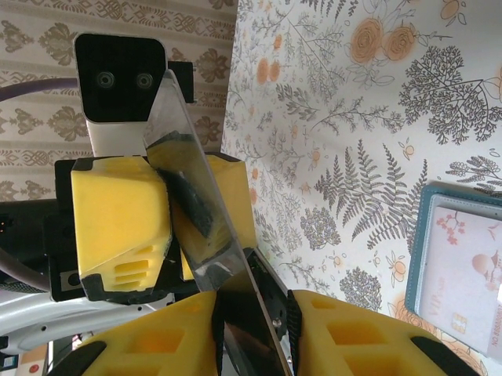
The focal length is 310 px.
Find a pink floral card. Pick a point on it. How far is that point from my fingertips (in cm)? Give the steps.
Where the fingertips would meet: pixel (257, 304), depth: about 9.3 cm
Pink floral card: pixel (463, 266), depth: about 20.0 cm
Ahead = object depth - fingertip depth = 20.0 - 9.3 = 10.7 cm
Right of the fingertips: about 13.7 cm
Down from the fingertips: about 1.7 cm
Straight-line distance = sqrt(ahead^2 + right^2 + down^2) = sqrt(10.7^2 + 13.7^2 + 1.7^2) = 17.5 cm
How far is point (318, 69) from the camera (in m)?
0.352
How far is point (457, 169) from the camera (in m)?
0.214
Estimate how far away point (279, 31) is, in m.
0.427
